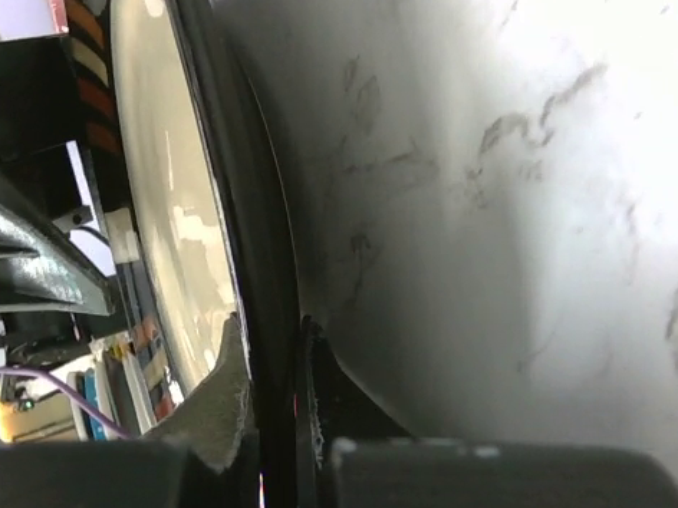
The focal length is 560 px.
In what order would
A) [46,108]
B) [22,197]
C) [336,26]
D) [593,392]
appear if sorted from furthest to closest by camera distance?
[46,108] > [22,197] > [336,26] > [593,392]

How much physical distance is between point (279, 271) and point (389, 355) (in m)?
0.030

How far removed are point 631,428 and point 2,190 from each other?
0.211 metres

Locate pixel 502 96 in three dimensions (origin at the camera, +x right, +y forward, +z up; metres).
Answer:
(0.019, 0.069, 0.019)

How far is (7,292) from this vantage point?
21.9 centimetres

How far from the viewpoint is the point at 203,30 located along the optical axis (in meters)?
0.095

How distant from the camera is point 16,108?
0.238 meters

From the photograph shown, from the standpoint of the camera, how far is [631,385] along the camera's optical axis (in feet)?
0.212

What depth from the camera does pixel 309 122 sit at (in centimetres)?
11.9

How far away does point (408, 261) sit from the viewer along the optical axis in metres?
0.099

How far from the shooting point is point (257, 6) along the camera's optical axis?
0.410ft

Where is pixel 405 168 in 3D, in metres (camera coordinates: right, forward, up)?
(0.011, 0.092, 0.014)

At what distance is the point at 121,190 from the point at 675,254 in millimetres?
231

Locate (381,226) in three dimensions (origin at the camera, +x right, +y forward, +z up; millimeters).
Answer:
(8, 104, 5)

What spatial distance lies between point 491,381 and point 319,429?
0.028 metres

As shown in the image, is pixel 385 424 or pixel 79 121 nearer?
pixel 385 424

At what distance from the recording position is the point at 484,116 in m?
0.073

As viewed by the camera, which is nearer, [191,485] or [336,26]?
[191,485]

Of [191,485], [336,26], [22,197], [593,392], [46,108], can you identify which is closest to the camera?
[191,485]

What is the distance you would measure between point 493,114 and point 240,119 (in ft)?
0.149

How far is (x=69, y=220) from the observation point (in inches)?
11.00

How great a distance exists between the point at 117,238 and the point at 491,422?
207 millimetres

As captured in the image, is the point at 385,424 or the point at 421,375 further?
the point at 421,375
